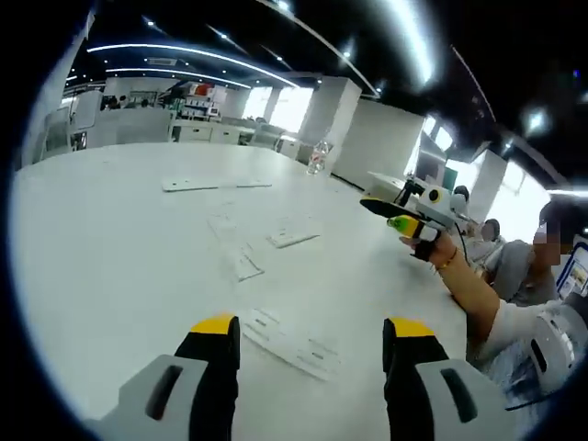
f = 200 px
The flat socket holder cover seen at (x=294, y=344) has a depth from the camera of 15.7 centimeters.
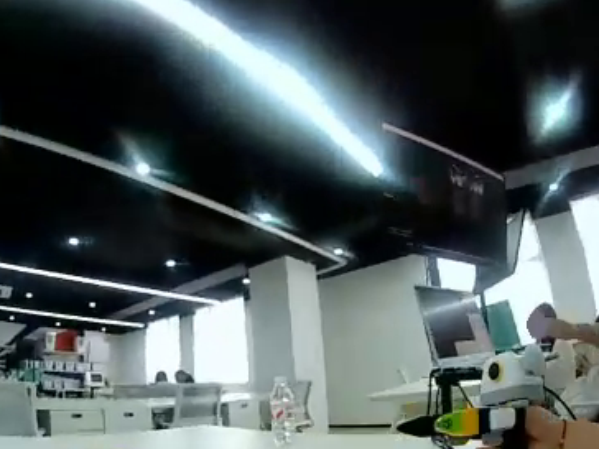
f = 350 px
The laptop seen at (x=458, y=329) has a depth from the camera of 92.1 centimeters.
